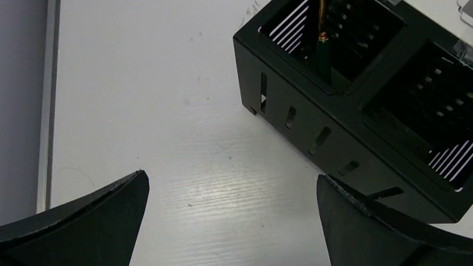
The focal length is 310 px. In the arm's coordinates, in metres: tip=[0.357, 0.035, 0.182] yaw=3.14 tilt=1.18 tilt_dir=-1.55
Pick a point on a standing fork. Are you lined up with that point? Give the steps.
Standing fork: at (322, 8)
Spot straight below the gripper: (249, 210)
Error right in the image ≈ 0.067 m
Error up in the image ≈ 0.153 m
Image right, in the arm's axes = (cos(yaw), sin(yaw)) = (cos(3.14), sin(3.14)) = (-1.000, 0.002)
Image up, in the arm's axes = (-sin(yaw), cos(yaw)) = (-0.002, -1.000)
Move = error right × image right + error up × image up = 0.067 × (-1.000, 0.002) + 0.153 × (-0.002, -1.000) = (-0.067, -0.153) m
Target = tip + move = (0.357, 0.035) + (-0.067, -0.153) = (0.290, -0.118) m
Length of the move = √((-0.067)² + (-0.153)²) = 0.167 m
Lined up (within 0.02 m)? 0.167 ≥ 0.02, so no
